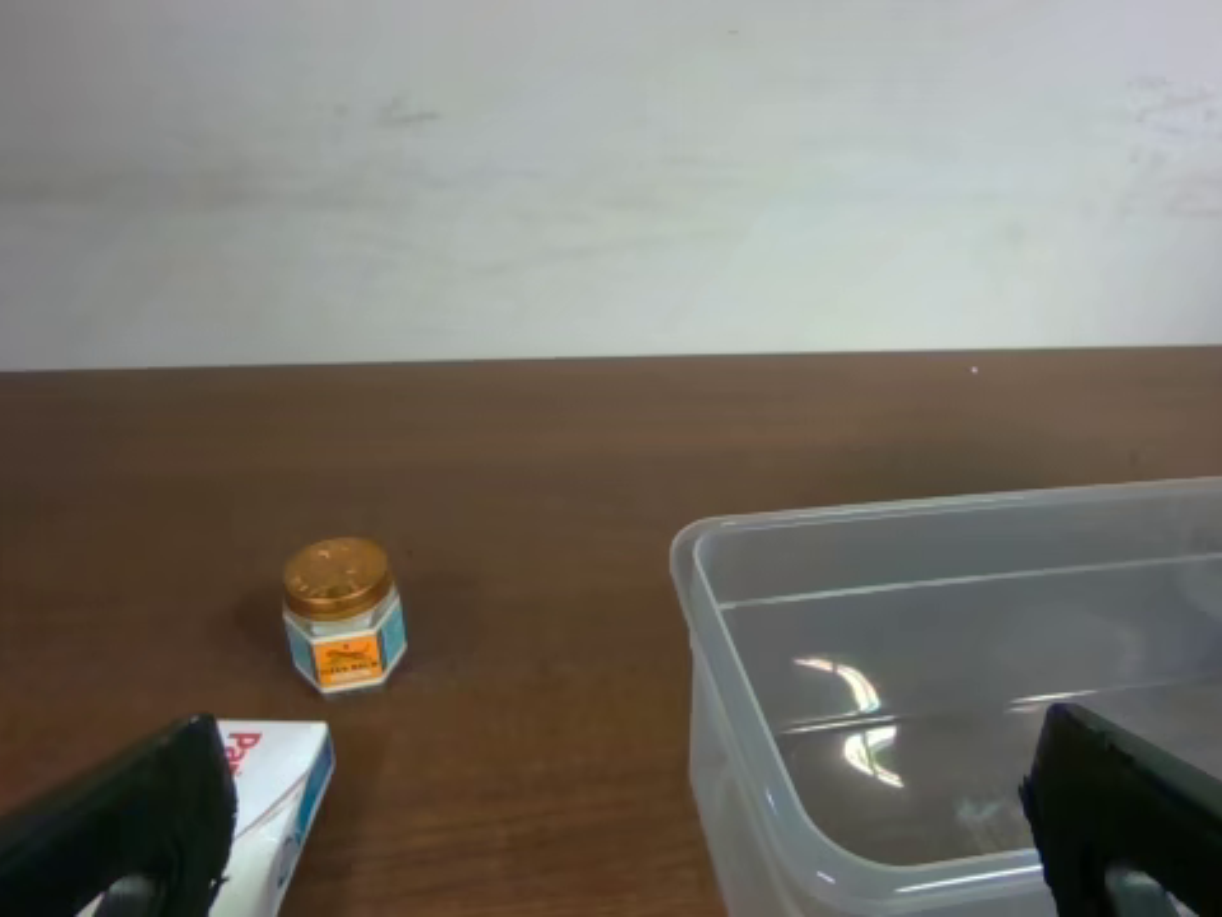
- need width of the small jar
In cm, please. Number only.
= 4.1
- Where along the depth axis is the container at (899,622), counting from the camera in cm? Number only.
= 29.6
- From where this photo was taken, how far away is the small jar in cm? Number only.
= 30.5
